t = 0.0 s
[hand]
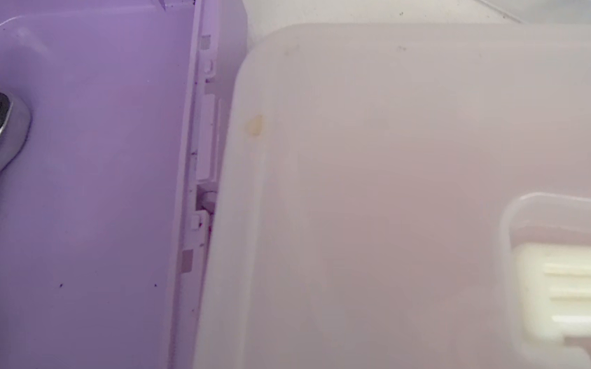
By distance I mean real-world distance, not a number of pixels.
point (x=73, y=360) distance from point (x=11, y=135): 11.1cm
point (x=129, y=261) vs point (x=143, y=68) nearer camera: Point (x=129, y=261)
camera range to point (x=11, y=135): 26.7cm
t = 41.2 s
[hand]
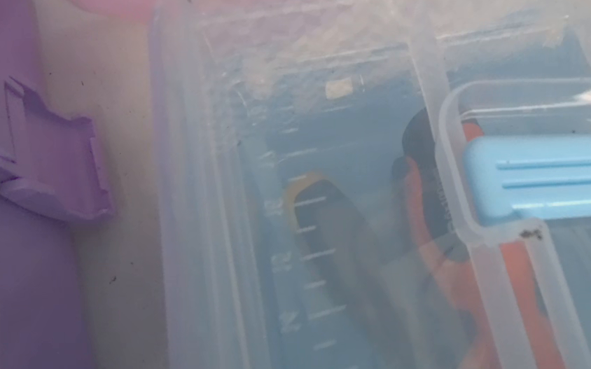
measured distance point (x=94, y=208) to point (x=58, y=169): 2.2cm
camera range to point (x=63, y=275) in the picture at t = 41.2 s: 21.0cm
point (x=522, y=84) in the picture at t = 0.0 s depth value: 11.8cm
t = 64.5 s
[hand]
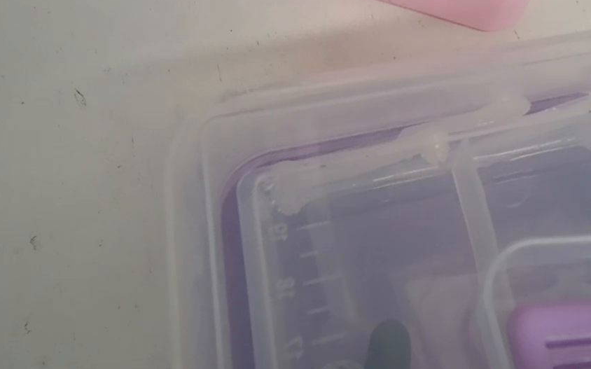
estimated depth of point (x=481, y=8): 23.2cm
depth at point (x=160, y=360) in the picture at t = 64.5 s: 22.1cm
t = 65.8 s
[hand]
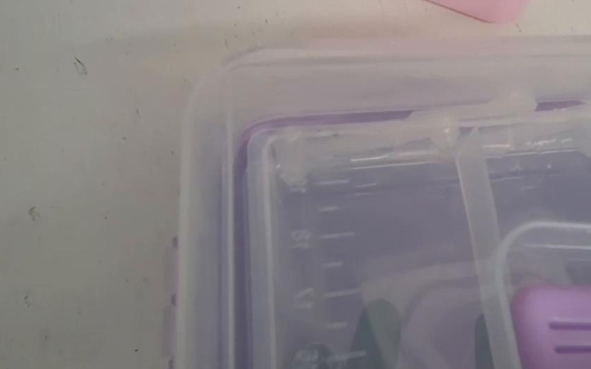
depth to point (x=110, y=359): 21.2cm
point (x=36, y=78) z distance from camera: 25.1cm
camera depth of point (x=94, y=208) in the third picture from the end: 23.1cm
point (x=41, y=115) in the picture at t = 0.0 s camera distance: 27.9cm
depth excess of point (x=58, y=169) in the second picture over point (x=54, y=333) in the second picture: 3.4cm
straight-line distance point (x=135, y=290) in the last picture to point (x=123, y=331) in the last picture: 1.5cm
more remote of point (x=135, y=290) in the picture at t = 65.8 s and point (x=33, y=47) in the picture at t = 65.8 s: Point (x=33, y=47) in the picture at t = 65.8 s
